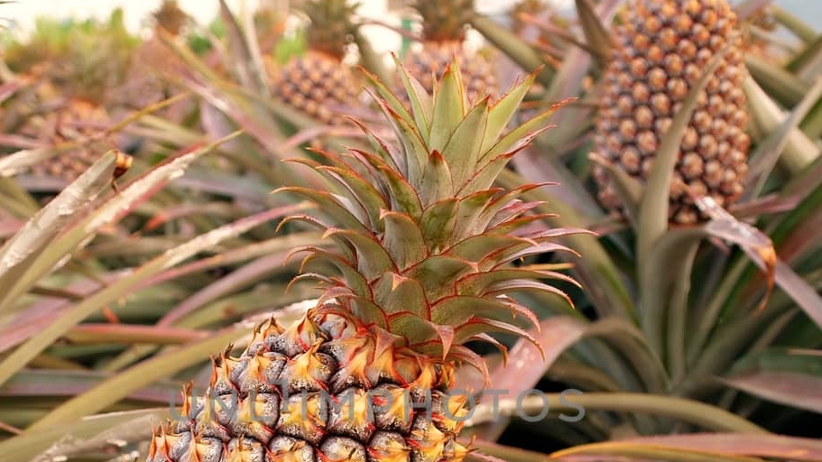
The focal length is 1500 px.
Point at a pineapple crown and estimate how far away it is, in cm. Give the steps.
Location: (433, 225)
Edge pixels: (424, 355), (453, 66)
Size in the image = sqrt((453 - 424)**2 + (355 - 66)**2) = 290 px
Physical size ~ 10.8 cm
Depth = focal length * physical size / size in the image = 1500 * 10.8 / 290 = 55.9 cm
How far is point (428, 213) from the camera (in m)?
0.547
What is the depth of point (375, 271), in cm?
56.1
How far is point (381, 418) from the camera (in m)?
0.554
